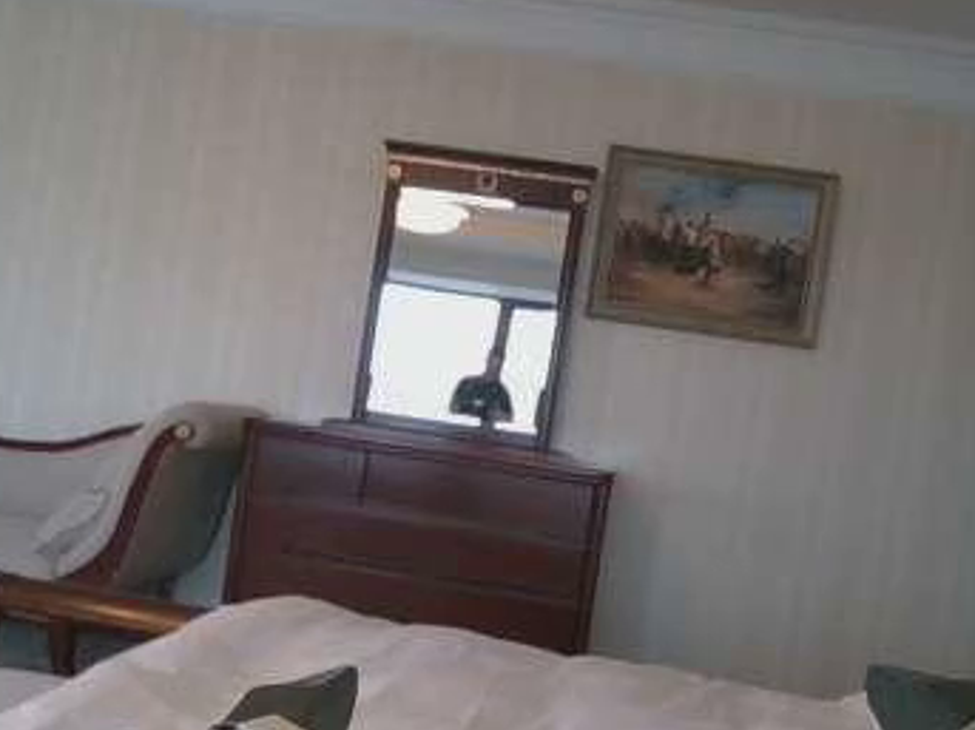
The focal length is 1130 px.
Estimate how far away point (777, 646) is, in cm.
372.0
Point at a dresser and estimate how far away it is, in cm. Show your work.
Location: (470, 532)
Opposite edges: (236, 501), (598, 557)
Size in pixels = √((598 - 236)² + (557 - 501)²) = 366 px
Real size ≈ 110.0 cm
Distance = focal length × real size / size in pixels = 1130 × 110.0 / 366 = 339.6 cm
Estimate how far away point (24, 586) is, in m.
1.961
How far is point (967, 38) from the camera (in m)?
3.622
